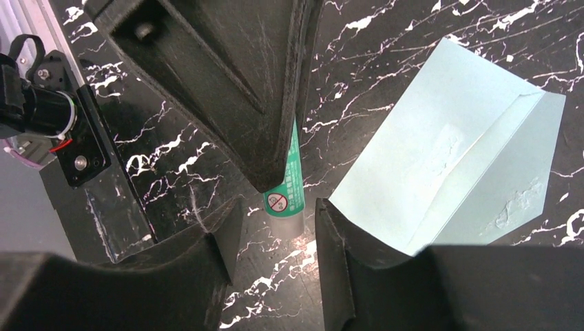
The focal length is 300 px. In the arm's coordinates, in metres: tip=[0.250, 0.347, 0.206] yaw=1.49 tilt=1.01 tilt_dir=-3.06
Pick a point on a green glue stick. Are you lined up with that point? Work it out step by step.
Green glue stick: pixel (284, 196)
Where the gripper would land if it went straight down: (276, 203)
Error right in the image: about 0.009 m
Error up in the image: about 0.004 m
Image right, in the arm's axes = (cos(yaw), sin(yaw)) = (cos(1.49), sin(1.49)) = (0.081, 0.997)
Image up, in the arm's axes = (-sin(yaw), cos(yaw)) = (-0.997, 0.081)
Move = error right * image right + error up * image up = 0.009 * (0.081, 0.997) + 0.004 * (-0.997, 0.081) = (-0.003, 0.009) m
Goal = tip + move = (0.250, 0.347) + (-0.003, 0.009) = (0.247, 0.356) m
Distance to move = sqrt((-0.003)^2 + 0.009^2) = 0.009 m
Lined up (within 0.02 m)? 0.009 < 0.02, so yes
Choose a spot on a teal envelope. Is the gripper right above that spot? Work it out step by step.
Teal envelope: pixel (443, 184)
Where the gripper would land if it went straight down: (276, 203)
Error right in the image: about 0.120 m
Error up in the image: about 0.019 m
Image right, in the arm's axes = (cos(yaw), sin(yaw)) = (cos(1.49), sin(1.49)) = (0.081, 0.997)
Image up, in the arm's axes = (-sin(yaw), cos(yaw)) = (-0.997, 0.081)
Move = error right * image right + error up * image up = 0.120 * (0.081, 0.997) + 0.019 * (-0.997, 0.081) = (-0.009, 0.121) m
Goal = tip + move = (0.250, 0.347) + (-0.009, 0.121) = (0.241, 0.468) m
Distance to move = sqrt((-0.009)^2 + 0.121^2) = 0.121 m
Lined up (within 0.02 m)? 0.121 >= 0.02, so no
